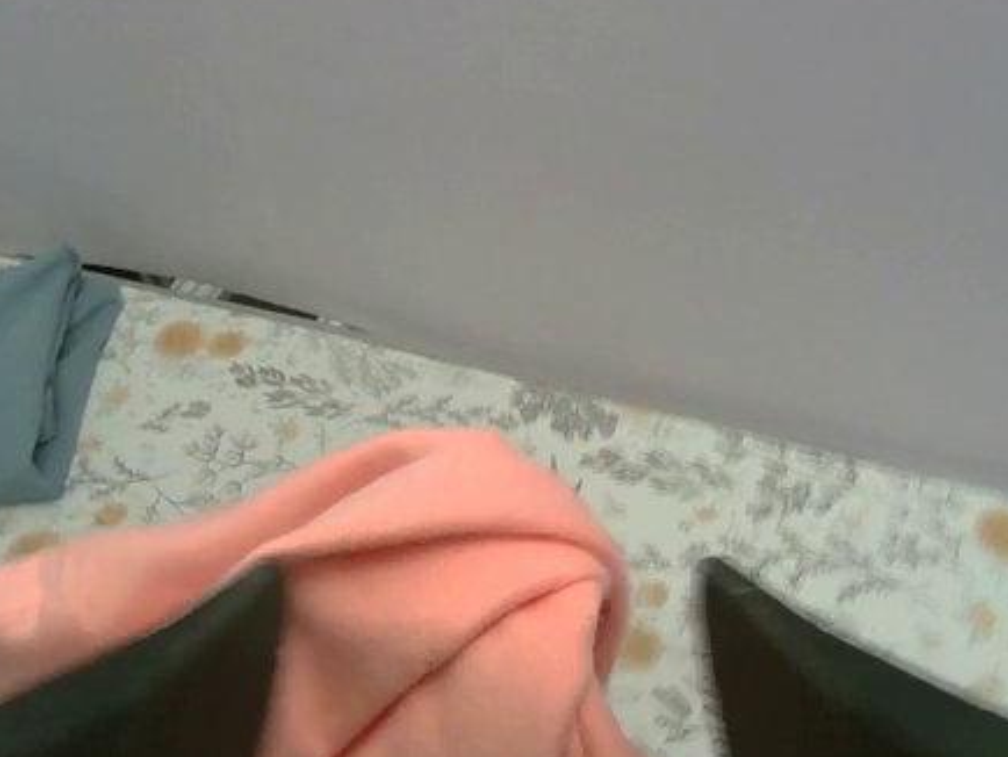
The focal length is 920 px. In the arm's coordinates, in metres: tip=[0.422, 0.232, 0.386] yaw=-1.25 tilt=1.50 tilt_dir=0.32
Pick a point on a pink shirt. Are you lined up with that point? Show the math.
Pink shirt: at (433, 755)
Spot straight below the gripper: (491, 577)
Gap right in the image ≈ -0.008 m
Gap up in the image ≈ -0.028 m
Image right, in the arm's axes = (cos(yaw), sin(yaw)) = (cos(-1.25), sin(-1.25)) = (0.315, -0.949)
Image up, in the arm's axes = (-sin(yaw), cos(yaw)) = (0.949, 0.315)
Move = gap right × image right + gap up × image up = -0.008 × (0.315, -0.949) + (-0.028) × (0.949, 0.315) = (-0.029, -0.001) m
Target = tip + move = (0.422, 0.232) + (-0.029, -0.001) = (0.393, 0.231) m
Length of the move = √((-0.029)² + (-0.001)²) = 0.029 m
Lined up (within 0.02 m)? 0.029 ≥ 0.02, so no
